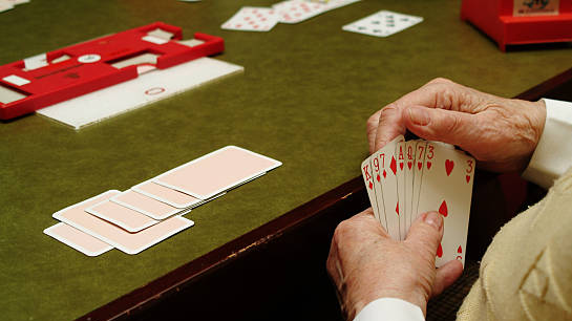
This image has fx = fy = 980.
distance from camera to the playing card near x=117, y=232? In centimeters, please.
61.4
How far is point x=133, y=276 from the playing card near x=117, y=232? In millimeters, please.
48
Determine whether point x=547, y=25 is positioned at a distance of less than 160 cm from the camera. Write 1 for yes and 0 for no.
1
